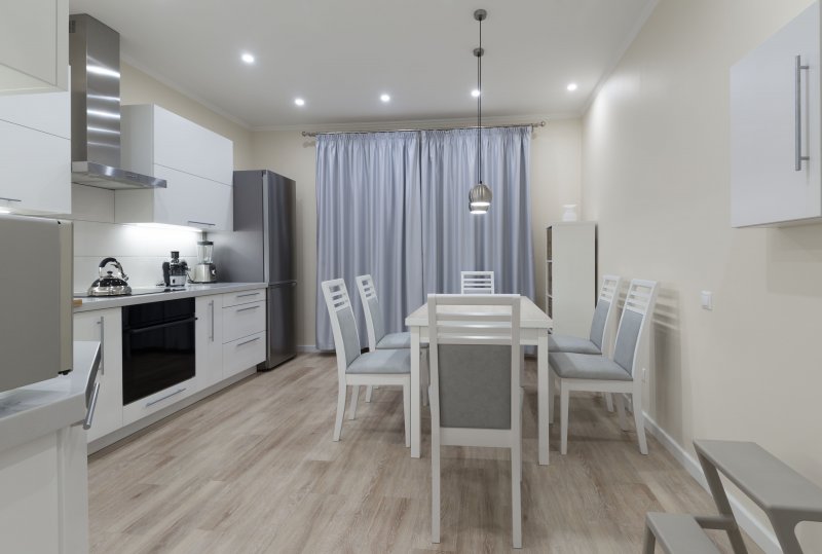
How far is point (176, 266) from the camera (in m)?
4.04
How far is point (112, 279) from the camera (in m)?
3.12
